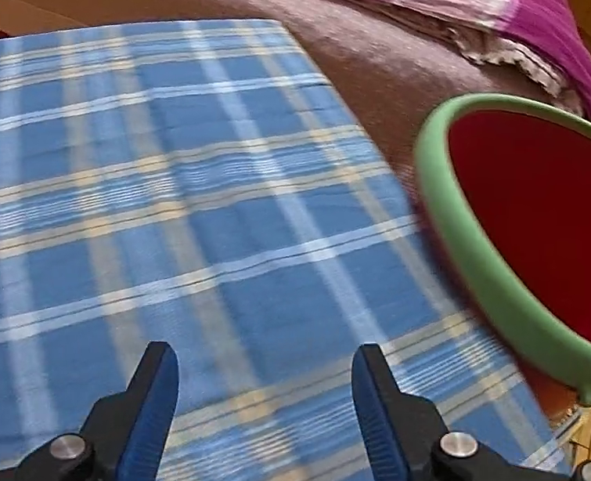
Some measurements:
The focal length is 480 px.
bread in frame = No
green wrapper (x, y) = Green wrapper not visible
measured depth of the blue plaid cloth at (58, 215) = 23 centimeters
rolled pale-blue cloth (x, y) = Not in the image
